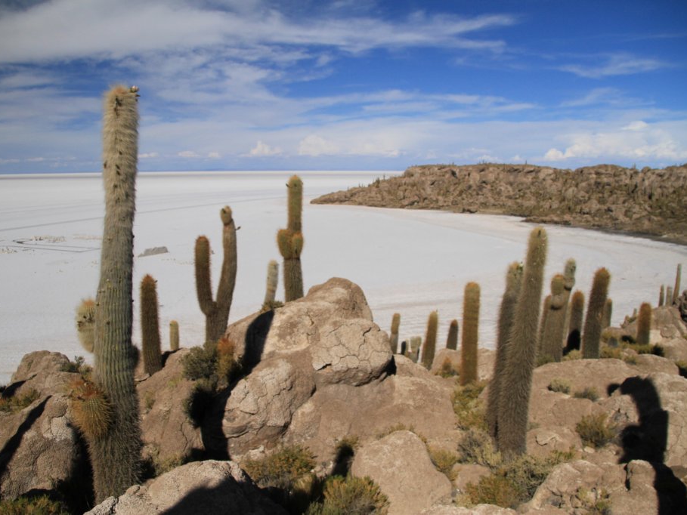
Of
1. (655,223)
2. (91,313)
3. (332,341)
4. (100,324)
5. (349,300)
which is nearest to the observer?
(100,324)

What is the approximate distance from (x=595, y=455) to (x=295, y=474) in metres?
4.33

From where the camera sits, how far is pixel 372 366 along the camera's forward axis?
28.2 ft

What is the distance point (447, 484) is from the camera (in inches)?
254

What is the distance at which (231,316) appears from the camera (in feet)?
62.0

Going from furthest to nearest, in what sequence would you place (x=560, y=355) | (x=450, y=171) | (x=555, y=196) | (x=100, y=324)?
(x=450, y=171), (x=555, y=196), (x=560, y=355), (x=100, y=324)

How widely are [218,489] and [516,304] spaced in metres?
5.29

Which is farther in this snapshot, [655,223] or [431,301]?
[655,223]

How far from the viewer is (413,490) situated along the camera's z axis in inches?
246

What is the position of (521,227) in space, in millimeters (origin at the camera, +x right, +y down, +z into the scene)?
(17388, -2907, 48131)

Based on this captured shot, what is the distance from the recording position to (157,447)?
781cm

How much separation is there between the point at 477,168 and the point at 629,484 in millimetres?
72234

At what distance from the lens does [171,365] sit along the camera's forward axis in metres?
10.7

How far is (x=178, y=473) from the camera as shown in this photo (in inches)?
186

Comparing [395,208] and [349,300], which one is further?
[395,208]

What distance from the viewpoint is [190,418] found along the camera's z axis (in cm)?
813

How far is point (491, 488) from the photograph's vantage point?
6.28m

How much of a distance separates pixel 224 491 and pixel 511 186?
2651 inches

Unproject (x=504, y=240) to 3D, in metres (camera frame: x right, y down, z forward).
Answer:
(12.94, -1.36, 39.66)

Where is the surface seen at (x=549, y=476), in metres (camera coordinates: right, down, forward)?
(2.39, 2.54, 5.72)

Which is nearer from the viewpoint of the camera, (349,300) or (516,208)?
(349,300)

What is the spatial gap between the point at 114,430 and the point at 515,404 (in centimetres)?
556

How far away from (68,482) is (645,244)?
43.5 metres
